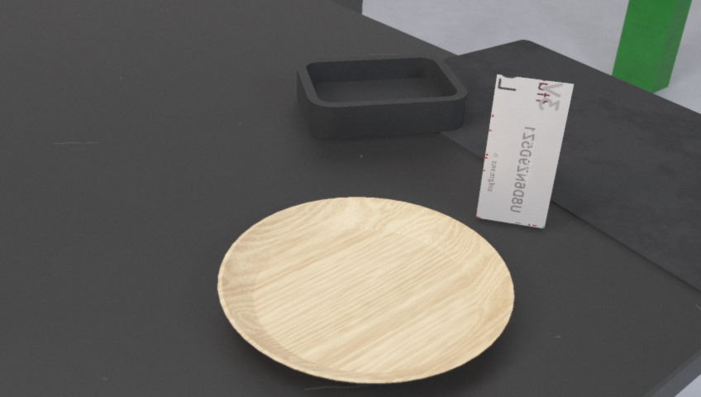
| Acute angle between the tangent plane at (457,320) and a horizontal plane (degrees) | 0° |
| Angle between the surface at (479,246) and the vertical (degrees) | 45° |
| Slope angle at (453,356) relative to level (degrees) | 32° |
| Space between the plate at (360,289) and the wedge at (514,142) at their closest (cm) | 3 centimetres |
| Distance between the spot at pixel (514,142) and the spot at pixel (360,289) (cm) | 15 centimetres |
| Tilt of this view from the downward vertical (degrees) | 58° |
